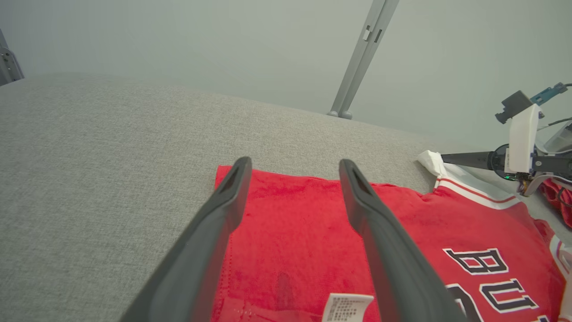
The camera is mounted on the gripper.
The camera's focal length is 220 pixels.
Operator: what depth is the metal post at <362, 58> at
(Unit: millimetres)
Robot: roughly 622 millimetres
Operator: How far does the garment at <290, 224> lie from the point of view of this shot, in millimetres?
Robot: roughly 186 millimetres
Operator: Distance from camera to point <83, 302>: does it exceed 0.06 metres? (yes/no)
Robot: yes
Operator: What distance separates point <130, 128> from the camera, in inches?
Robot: roughly 9 inches
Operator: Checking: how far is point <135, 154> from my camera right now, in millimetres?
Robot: roughly 207 millimetres
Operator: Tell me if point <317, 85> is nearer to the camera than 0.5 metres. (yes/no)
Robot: no
